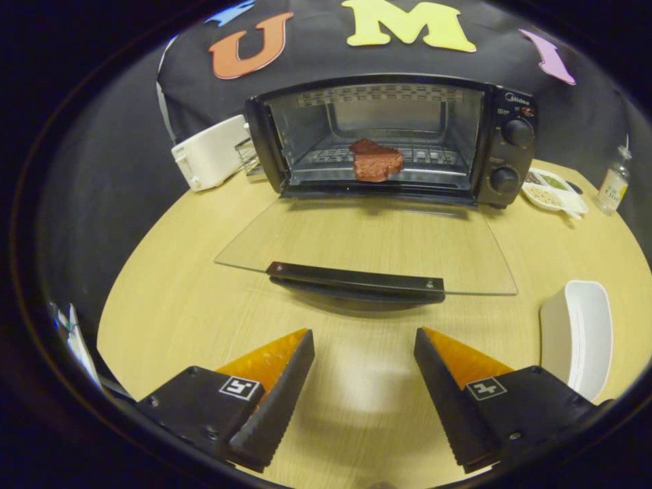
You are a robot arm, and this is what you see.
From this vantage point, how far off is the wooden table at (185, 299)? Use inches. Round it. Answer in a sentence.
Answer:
It's 9 inches away.
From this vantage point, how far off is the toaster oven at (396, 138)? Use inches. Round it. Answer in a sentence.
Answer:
It's 14 inches away.
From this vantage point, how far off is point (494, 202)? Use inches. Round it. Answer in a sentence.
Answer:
It's 8 inches away.
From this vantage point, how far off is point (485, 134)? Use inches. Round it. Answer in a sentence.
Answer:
It's 6 inches away.
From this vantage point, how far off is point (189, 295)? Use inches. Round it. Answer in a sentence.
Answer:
It's 9 inches away.
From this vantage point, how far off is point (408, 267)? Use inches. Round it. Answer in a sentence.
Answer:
It's 8 inches away.
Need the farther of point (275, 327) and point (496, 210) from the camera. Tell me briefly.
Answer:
Point (496, 210), by depth.
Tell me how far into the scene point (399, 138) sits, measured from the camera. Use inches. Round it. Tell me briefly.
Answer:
Looks like 14 inches.
